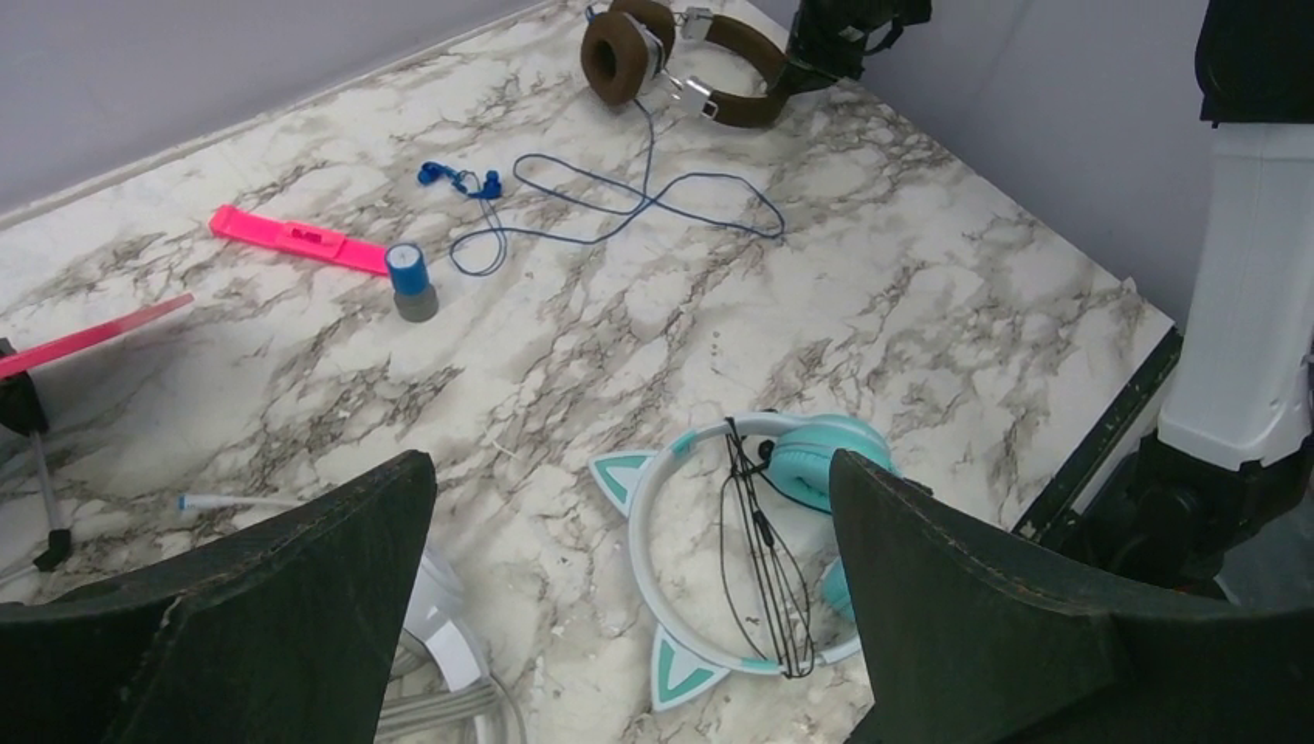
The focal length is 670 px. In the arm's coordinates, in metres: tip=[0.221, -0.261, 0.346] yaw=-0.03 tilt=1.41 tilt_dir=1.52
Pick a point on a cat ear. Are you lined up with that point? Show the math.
Cat ear: at (617, 465)
Where the gripper would land, going straight down: (581, 672)
Gap right in the image ≈ 0.018 m
Gap up in the image ≈ 0.134 m
Image right, in the arm's axes = (cos(yaw), sin(yaw)) = (cos(-0.03), sin(-0.03)) = (1.000, -0.030)
Image up, in the arm's axes = (-sin(yaw), cos(yaw)) = (0.030, 1.000)
Move = gap right × image right + gap up × image up = 0.018 × (1.000, -0.030) + 0.134 × (0.030, 1.000) = (0.022, 0.133) m
Target = tip + move = (0.221, -0.261) + (0.022, 0.133) = (0.243, -0.128) m
Distance to move = √(0.022² + 0.133²) = 0.135 m
Lined up (within 0.02 m)? 0.135 ≥ 0.02, so no
